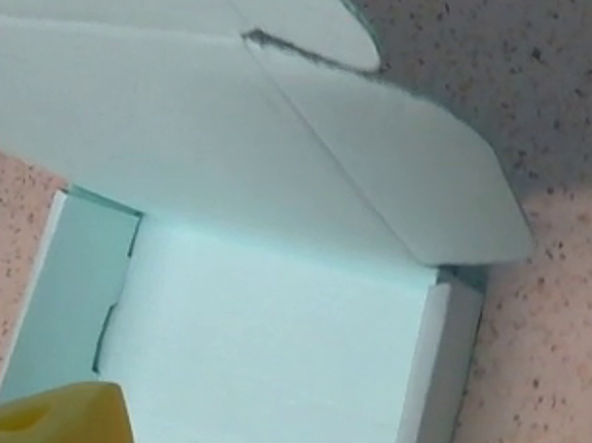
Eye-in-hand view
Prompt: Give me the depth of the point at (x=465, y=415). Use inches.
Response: 9.2 inches

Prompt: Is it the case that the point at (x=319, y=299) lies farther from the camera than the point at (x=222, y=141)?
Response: yes

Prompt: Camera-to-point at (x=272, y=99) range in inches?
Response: 5.8 inches

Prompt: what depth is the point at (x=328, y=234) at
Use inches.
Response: 8.4 inches

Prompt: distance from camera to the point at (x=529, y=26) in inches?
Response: 9.6 inches

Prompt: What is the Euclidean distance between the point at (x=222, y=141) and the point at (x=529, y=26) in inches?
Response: 4.9 inches

